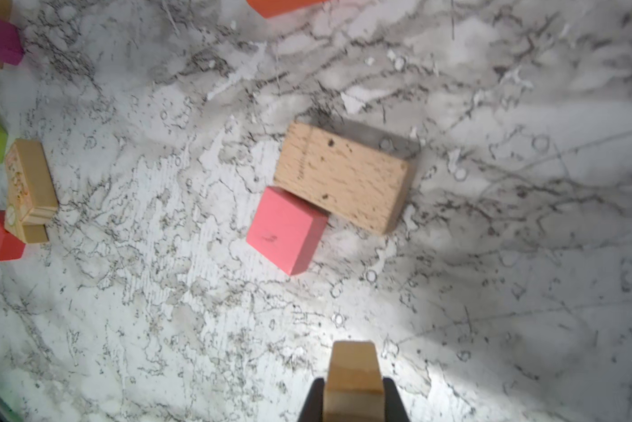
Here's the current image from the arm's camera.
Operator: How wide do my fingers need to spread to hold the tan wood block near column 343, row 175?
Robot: ~29 mm
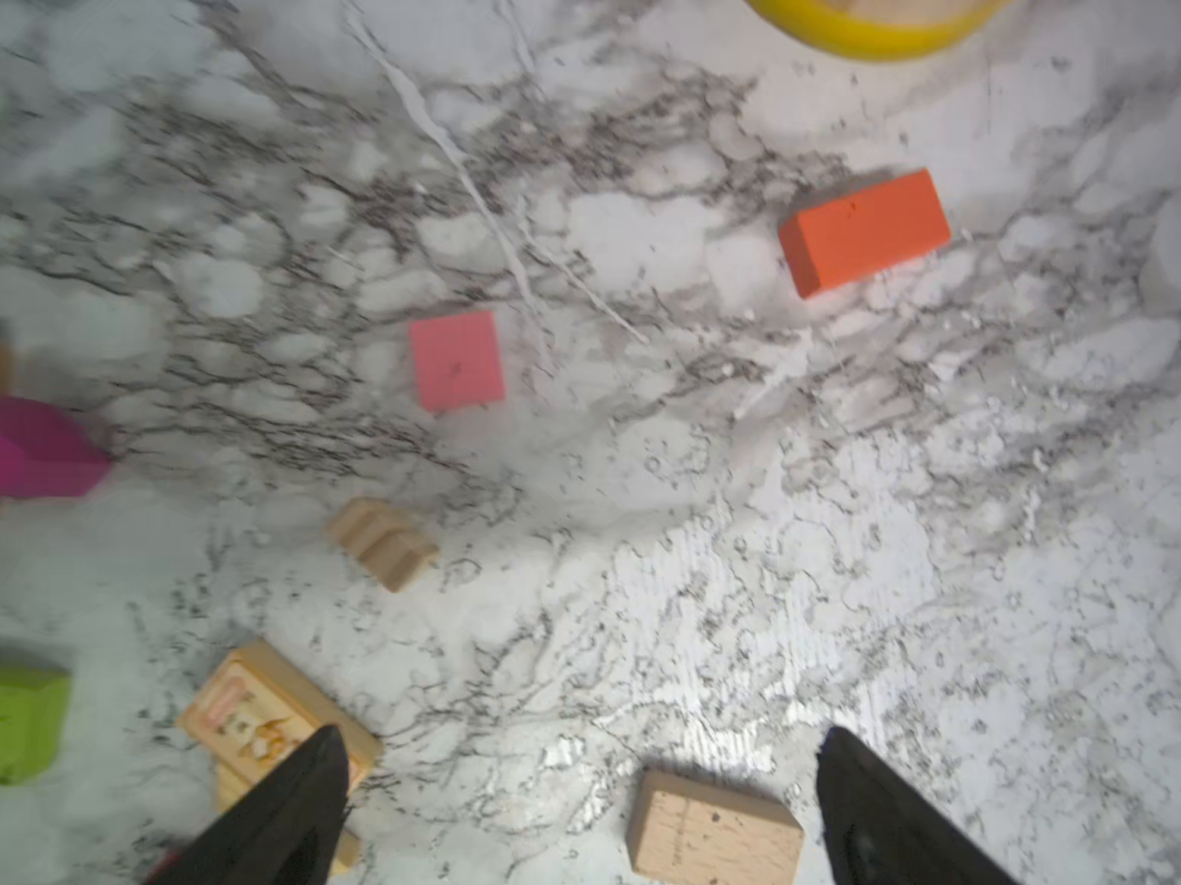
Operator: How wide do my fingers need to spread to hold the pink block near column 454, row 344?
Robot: ~30 mm
